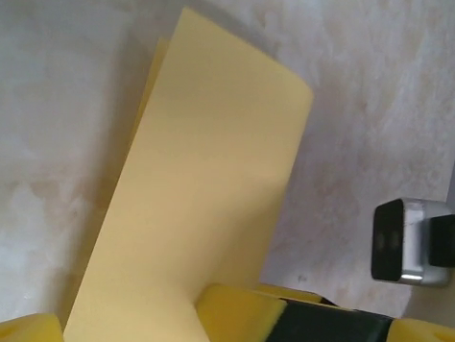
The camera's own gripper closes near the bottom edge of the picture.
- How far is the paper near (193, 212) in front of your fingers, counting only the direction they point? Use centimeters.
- About 7.1 cm along the axis.
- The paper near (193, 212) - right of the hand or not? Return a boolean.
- False
